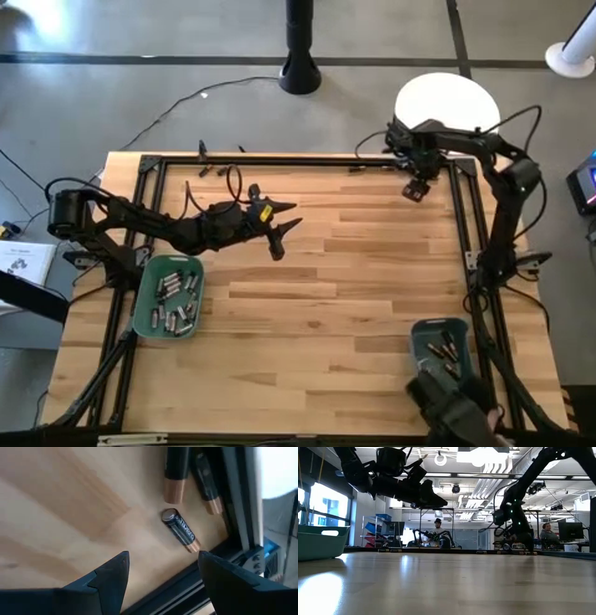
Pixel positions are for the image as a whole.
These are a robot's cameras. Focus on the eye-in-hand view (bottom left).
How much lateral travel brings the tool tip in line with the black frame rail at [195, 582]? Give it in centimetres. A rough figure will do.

Right: 4 cm

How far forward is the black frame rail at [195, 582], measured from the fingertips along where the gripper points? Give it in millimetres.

33 mm

